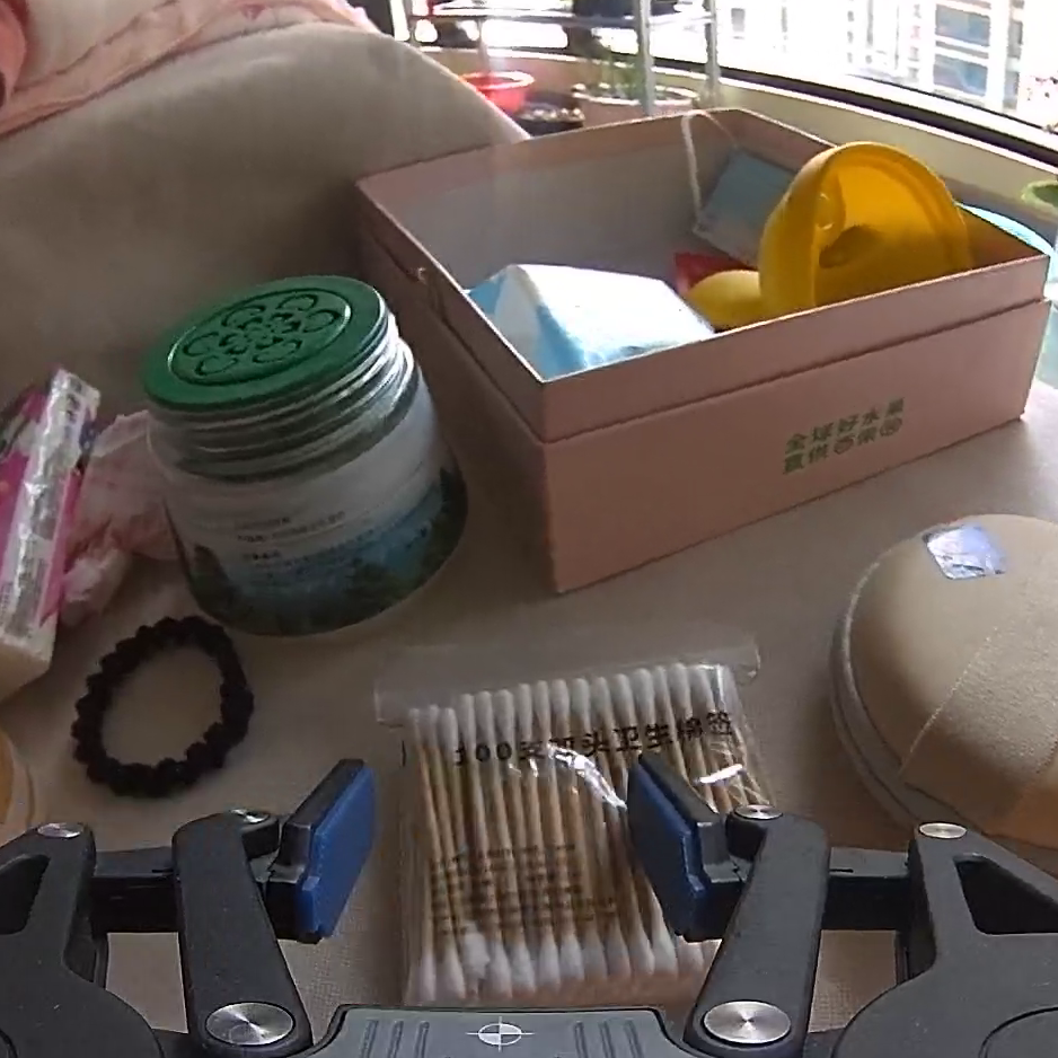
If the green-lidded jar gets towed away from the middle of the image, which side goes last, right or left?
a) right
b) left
a) right

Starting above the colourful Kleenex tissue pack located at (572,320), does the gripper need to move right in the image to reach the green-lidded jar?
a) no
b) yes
a) no

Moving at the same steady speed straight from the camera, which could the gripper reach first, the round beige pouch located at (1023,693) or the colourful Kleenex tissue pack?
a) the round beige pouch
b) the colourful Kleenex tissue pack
a) the round beige pouch

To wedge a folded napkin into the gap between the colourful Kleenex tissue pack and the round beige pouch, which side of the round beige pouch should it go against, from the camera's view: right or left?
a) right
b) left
b) left

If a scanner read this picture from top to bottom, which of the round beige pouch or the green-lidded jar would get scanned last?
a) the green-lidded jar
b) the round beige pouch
b) the round beige pouch

